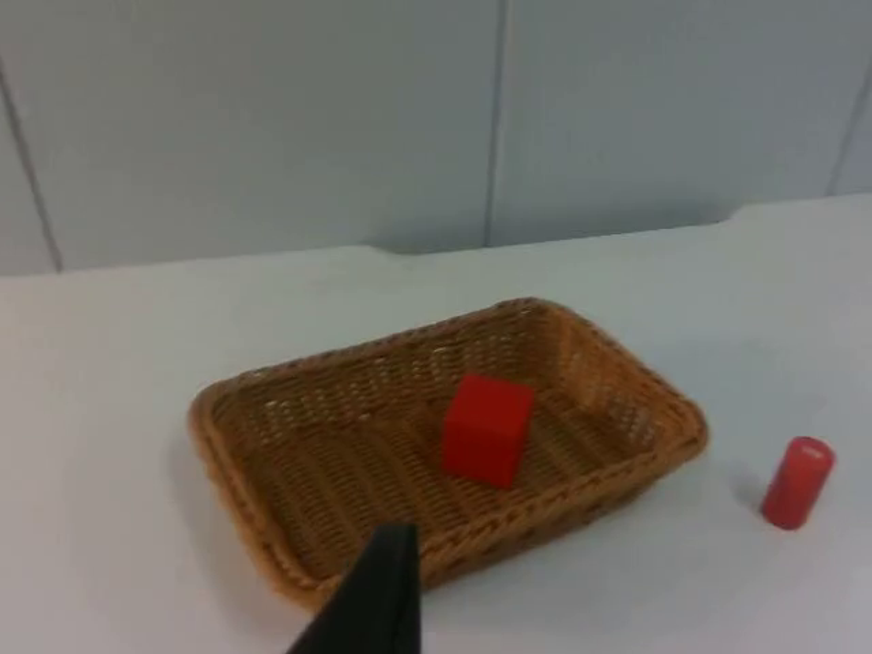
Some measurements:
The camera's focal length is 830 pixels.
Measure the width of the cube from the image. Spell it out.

Two inches

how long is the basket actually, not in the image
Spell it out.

Twelve inches

